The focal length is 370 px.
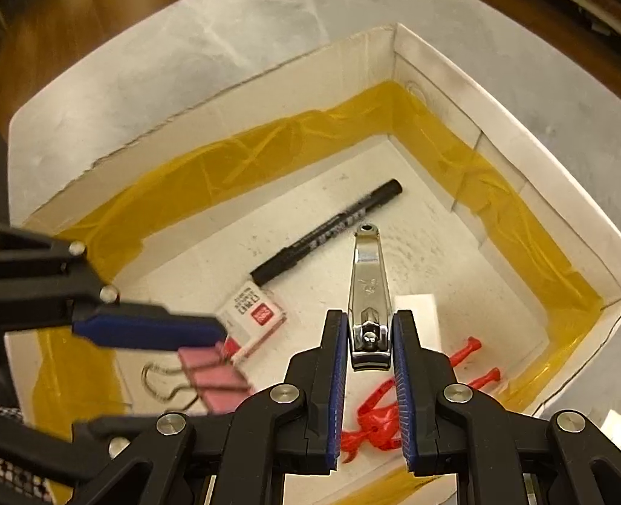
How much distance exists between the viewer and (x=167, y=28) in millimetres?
456

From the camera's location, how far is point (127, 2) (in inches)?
58.16

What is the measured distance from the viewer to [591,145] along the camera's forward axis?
29.2 cm

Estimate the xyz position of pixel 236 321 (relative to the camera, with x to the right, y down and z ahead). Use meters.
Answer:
(-0.052, 0.048, 0.254)

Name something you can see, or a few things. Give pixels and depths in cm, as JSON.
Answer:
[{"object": "pink binder clip", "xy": [216, 384], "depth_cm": 12.6}, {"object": "cardboard box", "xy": [522, 151], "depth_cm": 16.9}, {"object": "small white packet", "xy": [256, 314], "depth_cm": 25.4}, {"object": "silver nail clipper", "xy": [367, 290], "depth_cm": 13.2}, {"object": "black marker", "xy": [328, 233], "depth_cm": 27.5}, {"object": "grey mat", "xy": [262, 24], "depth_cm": 42.2}]

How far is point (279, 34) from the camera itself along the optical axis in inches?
16.03

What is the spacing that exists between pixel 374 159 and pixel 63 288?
0.261 metres

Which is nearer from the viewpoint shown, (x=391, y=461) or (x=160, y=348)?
(x=160, y=348)

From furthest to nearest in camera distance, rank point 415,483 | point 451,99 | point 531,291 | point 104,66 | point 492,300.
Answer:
1. point 104,66
2. point 492,300
3. point 531,291
4. point 451,99
5. point 415,483

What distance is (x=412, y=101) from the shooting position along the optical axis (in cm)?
24.4

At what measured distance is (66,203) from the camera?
0.195 metres

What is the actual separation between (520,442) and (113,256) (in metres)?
0.275

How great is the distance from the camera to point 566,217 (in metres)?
0.160

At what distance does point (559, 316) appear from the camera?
20.6cm

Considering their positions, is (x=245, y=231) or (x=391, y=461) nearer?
(x=391, y=461)

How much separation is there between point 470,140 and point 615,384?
0.737 ft

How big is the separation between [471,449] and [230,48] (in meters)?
0.471

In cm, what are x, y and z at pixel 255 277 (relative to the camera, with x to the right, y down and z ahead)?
(-4.0, 1.9, 26.9)
